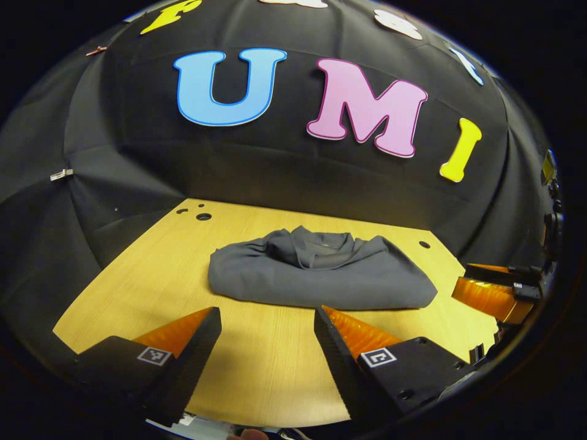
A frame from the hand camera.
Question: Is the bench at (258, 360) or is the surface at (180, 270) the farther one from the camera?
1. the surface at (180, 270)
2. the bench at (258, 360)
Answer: 1

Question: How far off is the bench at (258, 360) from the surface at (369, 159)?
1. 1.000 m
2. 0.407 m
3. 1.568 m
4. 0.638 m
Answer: 4

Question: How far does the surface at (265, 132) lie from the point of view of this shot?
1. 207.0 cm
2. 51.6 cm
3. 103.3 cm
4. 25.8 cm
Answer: 2

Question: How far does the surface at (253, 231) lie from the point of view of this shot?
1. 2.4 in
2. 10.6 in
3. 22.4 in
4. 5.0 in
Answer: 3

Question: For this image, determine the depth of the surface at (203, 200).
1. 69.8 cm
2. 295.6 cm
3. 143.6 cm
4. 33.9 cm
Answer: 1

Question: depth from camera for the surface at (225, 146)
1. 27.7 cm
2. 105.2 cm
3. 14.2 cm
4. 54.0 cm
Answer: 4

